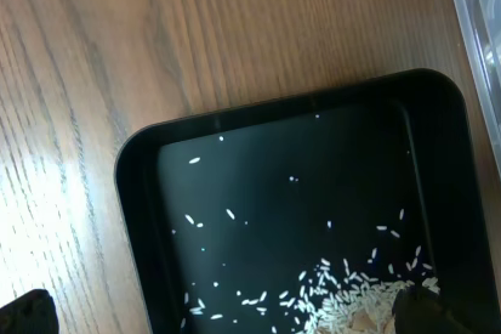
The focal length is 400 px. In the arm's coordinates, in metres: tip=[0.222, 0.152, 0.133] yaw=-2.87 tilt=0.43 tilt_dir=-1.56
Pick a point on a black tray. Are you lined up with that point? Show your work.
Black tray: at (370, 140)
Going straight down, the gripper lands at: (194, 216)
Gap right in the picture ≈ 0.107 m
Gap up in the picture ≈ 0.046 m
Picture right, in the arm's axes = (cos(yaw), sin(yaw)) = (cos(-2.87), sin(-2.87)) = (-0.963, -0.268)
Picture up, in the arm's axes = (-sin(yaw), cos(yaw)) = (0.268, -0.963)
Move = gap right × picture right + gap up × picture up = 0.107 × (-0.963, -0.268) + 0.046 × (0.268, -0.963) = (-0.091, -0.073) m
Target = tip + move = (0.222, 0.152) + (-0.091, -0.073) = (0.131, 0.079) m
Distance to move = √((-0.091)² + (-0.073)²) = 0.117 m
Lined up (within 0.02 m)? 0.117 ≥ 0.02, so no
